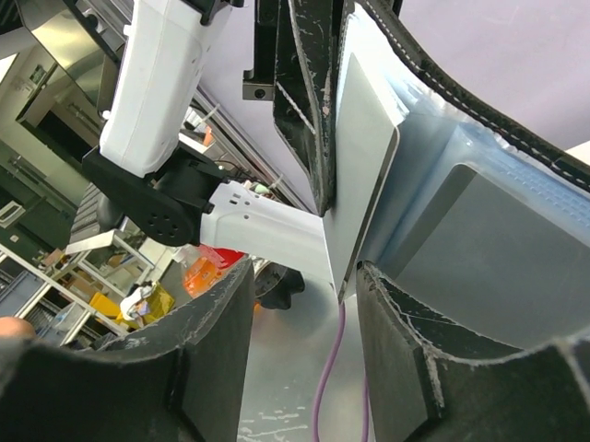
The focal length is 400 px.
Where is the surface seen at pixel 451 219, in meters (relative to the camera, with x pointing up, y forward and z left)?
(0.000, 0.119, -0.047)

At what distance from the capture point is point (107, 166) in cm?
37.6

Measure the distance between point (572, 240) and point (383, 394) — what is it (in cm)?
6.3

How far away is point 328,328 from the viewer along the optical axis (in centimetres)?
64.0

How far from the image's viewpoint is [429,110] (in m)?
0.105

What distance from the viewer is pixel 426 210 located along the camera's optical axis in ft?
0.403

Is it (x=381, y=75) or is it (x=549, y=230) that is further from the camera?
(x=381, y=75)

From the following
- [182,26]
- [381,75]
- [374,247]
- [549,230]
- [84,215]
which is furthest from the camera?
[84,215]

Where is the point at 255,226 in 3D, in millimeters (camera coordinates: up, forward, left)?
(-5, 405, 39)

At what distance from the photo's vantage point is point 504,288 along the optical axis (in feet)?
0.403

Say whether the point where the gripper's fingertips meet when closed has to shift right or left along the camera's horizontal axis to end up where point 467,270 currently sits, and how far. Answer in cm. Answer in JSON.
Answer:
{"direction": "right", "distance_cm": 5.3}

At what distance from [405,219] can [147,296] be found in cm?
341.3

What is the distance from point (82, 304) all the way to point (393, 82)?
12.311 feet

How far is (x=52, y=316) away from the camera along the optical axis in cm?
320.6

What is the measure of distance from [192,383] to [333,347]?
1.802ft

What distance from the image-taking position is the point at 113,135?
1.187 ft

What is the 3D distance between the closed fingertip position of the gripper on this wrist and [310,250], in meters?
0.259

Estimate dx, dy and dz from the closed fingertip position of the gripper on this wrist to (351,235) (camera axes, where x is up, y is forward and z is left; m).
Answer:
(0.012, 0.002, -0.018)

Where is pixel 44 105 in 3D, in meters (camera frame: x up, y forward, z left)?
(1.282, 4.484, 2.769)

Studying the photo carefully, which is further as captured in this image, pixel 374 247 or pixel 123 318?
pixel 123 318

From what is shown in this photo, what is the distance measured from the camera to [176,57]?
30.6 centimetres

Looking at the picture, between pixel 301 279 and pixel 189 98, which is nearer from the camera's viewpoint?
pixel 189 98

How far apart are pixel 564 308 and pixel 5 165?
5278mm

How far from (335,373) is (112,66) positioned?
51.9 cm

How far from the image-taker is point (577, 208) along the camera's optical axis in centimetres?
9.4

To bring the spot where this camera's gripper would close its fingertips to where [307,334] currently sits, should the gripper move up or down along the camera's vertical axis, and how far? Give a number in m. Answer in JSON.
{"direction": "down", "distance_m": 0.174}

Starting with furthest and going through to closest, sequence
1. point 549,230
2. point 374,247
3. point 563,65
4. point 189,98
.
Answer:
point 563,65
point 189,98
point 374,247
point 549,230
